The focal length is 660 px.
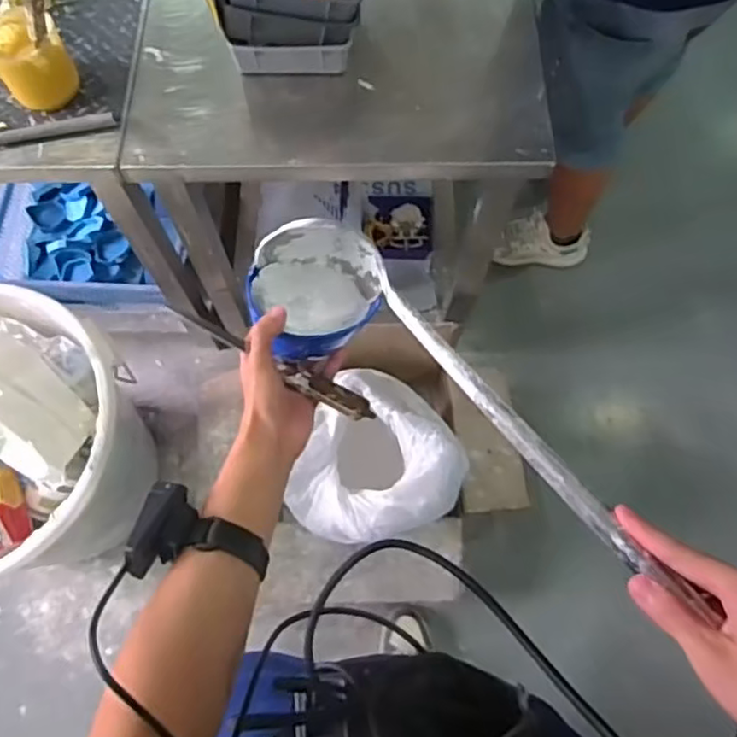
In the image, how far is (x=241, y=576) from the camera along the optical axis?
49.6 centimetres

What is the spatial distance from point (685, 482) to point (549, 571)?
461 millimetres

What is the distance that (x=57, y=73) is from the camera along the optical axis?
33.01 inches

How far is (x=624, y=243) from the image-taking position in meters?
1.77

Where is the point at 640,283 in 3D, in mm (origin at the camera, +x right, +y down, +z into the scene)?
(699, -226, 1776)

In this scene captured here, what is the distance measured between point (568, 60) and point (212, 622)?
1.08m

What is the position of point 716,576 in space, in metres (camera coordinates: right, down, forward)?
(0.213, 0.126, 0.451)

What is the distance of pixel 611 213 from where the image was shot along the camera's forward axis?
1.76 m

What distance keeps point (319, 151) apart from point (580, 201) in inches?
37.21

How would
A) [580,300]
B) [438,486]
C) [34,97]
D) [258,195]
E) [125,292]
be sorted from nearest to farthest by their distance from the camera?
[34,97], [438,486], [125,292], [258,195], [580,300]

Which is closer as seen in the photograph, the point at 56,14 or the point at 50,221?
the point at 56,14

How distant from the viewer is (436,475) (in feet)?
3.81

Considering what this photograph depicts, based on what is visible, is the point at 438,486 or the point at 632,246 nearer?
the point at 438,486

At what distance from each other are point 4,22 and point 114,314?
2.551 ft

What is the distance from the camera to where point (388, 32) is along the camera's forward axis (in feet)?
3.11

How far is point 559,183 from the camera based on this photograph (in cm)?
154.1

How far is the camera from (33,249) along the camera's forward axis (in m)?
1.47

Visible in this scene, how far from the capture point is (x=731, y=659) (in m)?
0.43

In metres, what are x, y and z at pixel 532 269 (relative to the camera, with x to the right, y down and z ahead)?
(0.433, -0.270, 1.794)

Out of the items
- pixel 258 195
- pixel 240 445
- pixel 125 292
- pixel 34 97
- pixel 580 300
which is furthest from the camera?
pixel 580 300

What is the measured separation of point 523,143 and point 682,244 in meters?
1.06

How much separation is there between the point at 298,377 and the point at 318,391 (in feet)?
0.08
